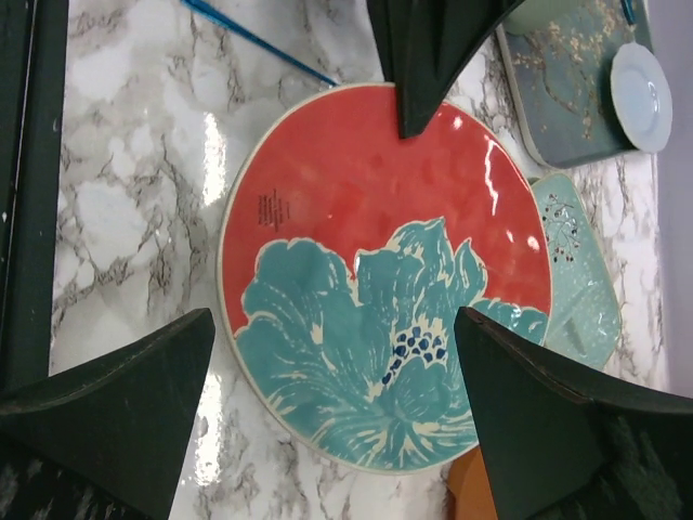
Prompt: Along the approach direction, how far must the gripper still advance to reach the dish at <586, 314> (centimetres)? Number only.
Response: 17.1

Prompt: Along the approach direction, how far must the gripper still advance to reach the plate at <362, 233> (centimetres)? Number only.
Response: 8.5

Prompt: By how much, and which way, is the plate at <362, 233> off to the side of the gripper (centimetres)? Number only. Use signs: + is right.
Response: 1.4

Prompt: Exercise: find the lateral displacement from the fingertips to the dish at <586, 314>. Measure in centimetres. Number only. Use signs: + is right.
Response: 26.7

